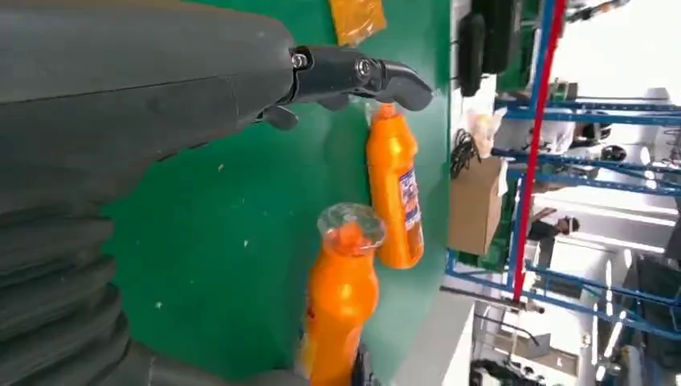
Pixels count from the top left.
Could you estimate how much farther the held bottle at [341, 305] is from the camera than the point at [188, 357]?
around 5.1 cm
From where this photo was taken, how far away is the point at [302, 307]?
around 44.1 cm
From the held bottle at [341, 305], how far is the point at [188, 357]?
around 14.9 cm
